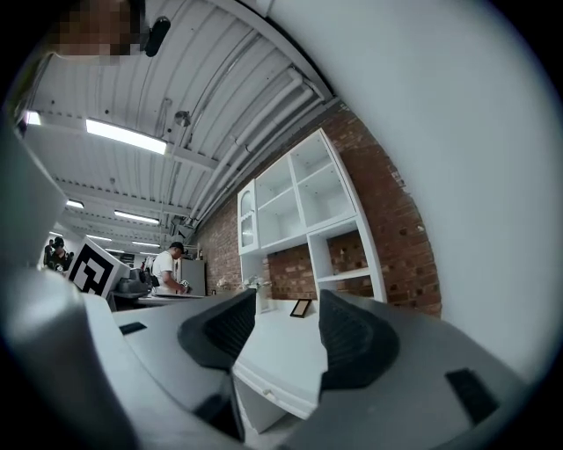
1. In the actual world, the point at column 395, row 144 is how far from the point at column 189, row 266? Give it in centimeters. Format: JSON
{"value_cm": 343.2}
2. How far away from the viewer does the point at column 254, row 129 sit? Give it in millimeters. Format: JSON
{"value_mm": 1235}
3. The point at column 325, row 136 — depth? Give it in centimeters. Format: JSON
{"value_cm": 72.3}
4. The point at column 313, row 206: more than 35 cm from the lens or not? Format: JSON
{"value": true}
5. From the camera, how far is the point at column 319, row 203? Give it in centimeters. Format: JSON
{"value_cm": 93.9}
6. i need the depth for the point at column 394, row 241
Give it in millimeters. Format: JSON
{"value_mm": 629}
